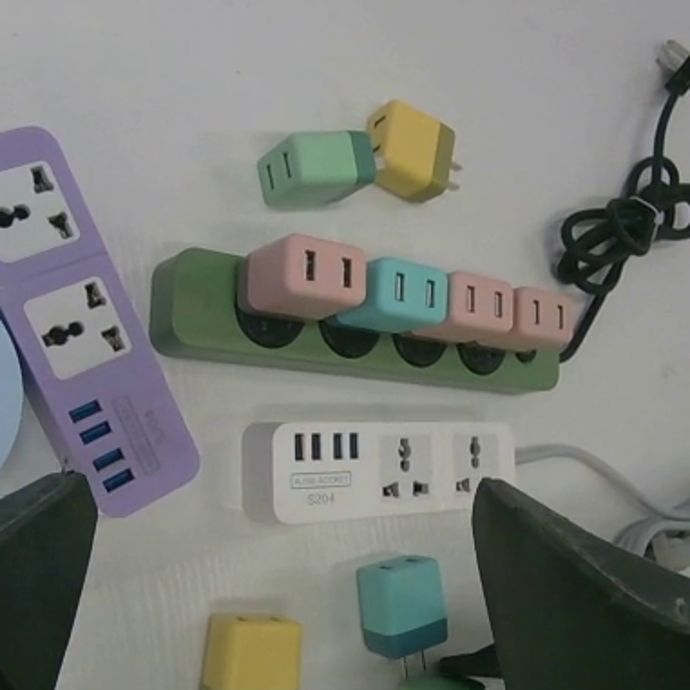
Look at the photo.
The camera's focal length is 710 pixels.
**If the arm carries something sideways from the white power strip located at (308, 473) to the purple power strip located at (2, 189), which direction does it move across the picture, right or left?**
left

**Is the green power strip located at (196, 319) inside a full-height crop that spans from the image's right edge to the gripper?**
no

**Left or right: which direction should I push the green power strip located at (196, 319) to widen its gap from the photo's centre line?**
left

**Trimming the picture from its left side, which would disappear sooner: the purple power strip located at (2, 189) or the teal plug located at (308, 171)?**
the purple power strip

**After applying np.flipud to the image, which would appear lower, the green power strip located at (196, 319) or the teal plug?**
the teal plug

